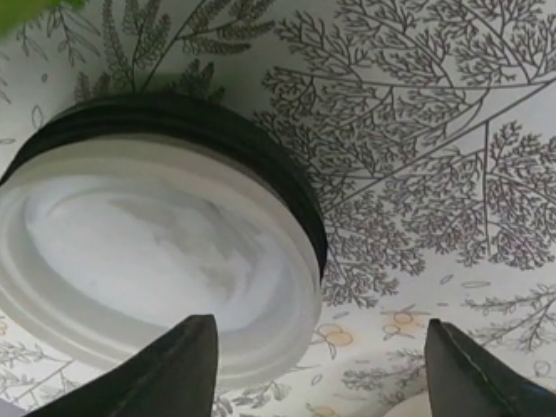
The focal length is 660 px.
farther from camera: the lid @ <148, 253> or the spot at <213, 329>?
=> lid @ <148, 253>
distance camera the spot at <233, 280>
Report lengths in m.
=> 0.187
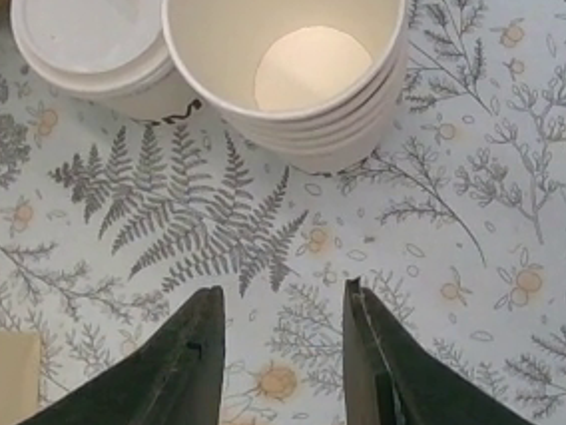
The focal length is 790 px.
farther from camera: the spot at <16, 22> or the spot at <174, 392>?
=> spot at <16, 22>
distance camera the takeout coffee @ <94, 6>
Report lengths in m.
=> 0.359
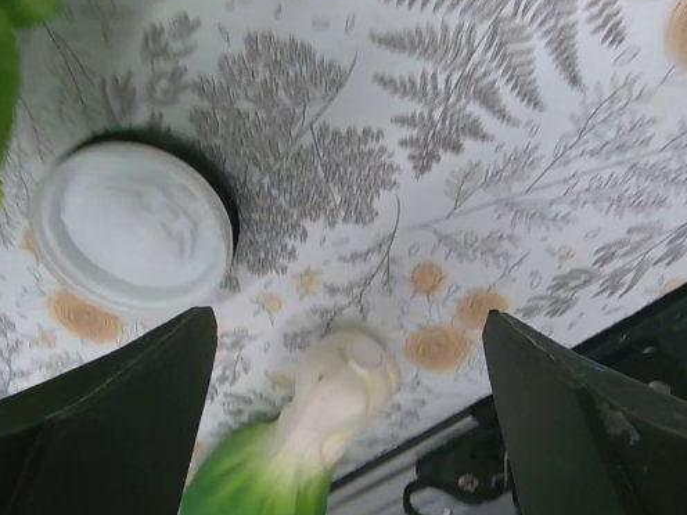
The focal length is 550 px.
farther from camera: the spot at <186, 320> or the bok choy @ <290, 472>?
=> bok choy @ <290, 472>
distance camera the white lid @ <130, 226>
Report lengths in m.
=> 0.264
